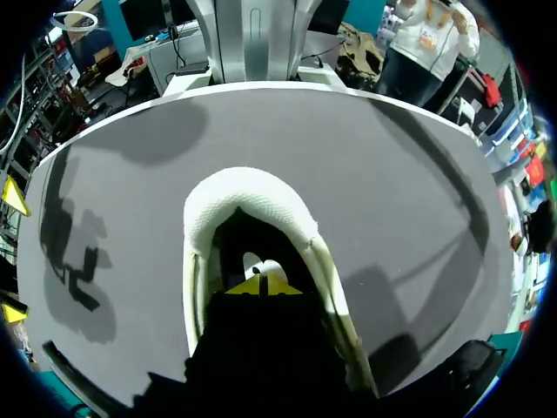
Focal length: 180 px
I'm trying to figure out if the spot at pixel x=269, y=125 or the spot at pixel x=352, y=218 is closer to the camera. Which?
The spot at pixel x=352, y=218.
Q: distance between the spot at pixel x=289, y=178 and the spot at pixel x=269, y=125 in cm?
8.5 centimeters.
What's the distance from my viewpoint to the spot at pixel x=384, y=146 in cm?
22.8 centimeters.
